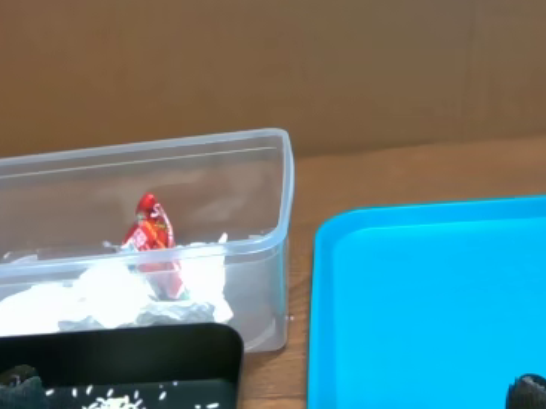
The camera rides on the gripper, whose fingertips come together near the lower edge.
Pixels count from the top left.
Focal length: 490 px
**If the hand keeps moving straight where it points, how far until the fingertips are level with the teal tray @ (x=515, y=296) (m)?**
0.216

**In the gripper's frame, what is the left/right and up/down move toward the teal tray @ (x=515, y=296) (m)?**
right: 0.170, down: 0.127

